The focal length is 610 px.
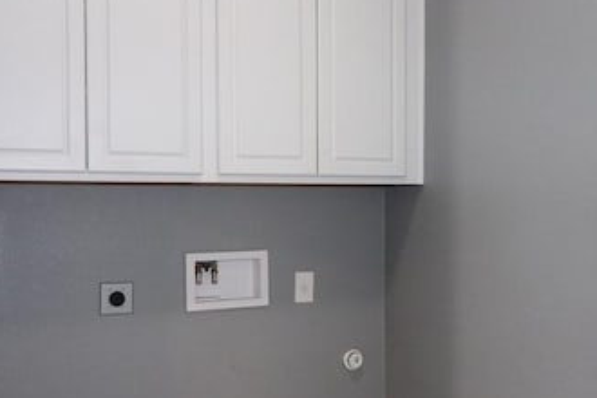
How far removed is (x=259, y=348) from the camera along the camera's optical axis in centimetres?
252

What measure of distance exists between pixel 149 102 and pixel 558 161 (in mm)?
1288

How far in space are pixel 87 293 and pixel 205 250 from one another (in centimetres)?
47

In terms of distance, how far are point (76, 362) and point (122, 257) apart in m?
0.42

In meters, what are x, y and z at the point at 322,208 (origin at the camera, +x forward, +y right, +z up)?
(2.64, 0.11, -0.05)

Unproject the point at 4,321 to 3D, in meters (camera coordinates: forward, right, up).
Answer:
(2.16, -1.04, -0.44)

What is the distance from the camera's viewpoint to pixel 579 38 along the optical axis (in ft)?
5.66

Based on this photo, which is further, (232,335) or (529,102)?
(232,335)

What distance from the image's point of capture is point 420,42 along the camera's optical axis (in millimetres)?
2412

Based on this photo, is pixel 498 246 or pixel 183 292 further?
pixel 183 292

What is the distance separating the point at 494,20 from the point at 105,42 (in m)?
1.27

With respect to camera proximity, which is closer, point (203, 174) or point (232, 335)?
point (203, 174)

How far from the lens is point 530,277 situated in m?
1.88

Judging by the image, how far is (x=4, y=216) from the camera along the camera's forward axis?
217cm

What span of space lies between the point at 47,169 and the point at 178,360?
927 mm

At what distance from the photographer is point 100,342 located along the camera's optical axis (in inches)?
89.8

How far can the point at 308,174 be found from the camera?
88.2 inches

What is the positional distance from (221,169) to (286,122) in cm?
30

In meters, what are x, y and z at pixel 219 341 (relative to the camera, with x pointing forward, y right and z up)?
(2.45, -0.32, -0.58)

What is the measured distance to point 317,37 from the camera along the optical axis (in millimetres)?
2260

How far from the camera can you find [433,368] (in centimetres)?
237
